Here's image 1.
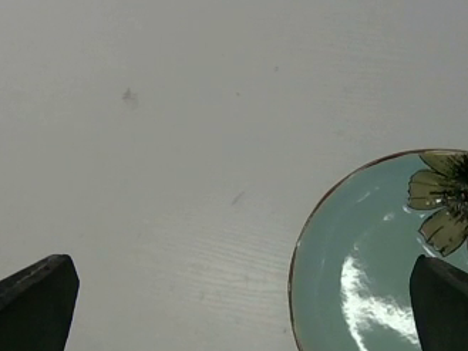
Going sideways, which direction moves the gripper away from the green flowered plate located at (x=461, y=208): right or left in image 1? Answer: Left.
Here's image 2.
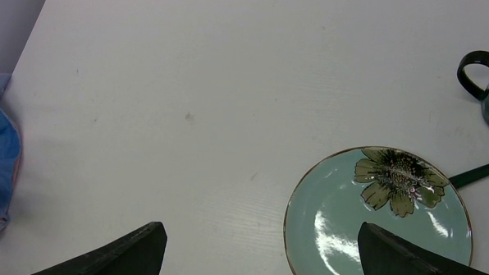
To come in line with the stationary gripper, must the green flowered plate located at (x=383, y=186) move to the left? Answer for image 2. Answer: Yes.
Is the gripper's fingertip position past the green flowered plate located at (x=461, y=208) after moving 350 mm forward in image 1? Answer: Yes.
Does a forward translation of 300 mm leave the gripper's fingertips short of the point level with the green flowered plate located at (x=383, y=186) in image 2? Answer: No.
